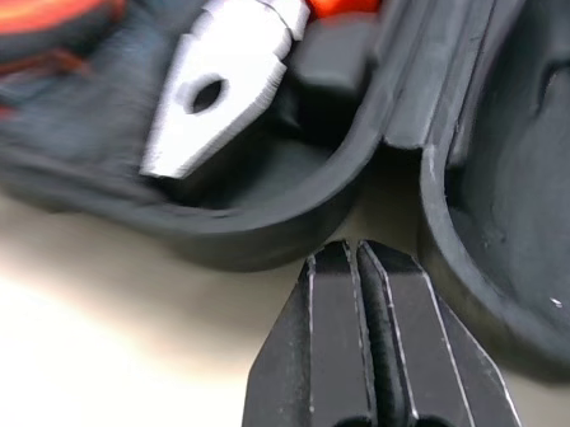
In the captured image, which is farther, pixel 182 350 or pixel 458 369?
pixel 182 350

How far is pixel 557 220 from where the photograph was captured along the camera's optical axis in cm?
11.6

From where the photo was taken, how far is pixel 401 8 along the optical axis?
0.121 metres

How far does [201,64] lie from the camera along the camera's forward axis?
5.03 inches

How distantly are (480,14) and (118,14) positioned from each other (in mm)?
94

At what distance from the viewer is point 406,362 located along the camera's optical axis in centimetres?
5.9

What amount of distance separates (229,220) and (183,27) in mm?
68

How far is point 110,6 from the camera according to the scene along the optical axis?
141 millimetres

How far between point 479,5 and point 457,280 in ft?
0.233

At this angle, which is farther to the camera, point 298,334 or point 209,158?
point 209,158

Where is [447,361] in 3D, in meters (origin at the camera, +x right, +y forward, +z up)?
(0.020, 0.060, -0.018)

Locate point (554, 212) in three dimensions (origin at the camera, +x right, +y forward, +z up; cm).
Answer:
(6.6, 11.7, 0.0)

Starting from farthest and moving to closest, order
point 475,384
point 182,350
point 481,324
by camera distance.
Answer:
point 182,350 → point 481,324 → point 475,384

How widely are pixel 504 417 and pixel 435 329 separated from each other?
0.044 feet

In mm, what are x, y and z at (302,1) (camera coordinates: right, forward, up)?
(5, 129, 53)

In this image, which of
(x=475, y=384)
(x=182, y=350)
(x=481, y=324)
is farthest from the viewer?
(x=182, y=350)

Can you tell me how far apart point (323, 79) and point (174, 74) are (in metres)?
0.038

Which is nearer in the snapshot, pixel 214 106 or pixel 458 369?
pixel 458 369

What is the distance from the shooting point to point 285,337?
0.065 m

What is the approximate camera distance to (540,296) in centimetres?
10.5

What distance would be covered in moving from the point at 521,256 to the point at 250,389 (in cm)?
7.9

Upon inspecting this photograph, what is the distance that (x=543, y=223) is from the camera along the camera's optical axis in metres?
0.116

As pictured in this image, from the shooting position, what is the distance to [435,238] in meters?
0.090
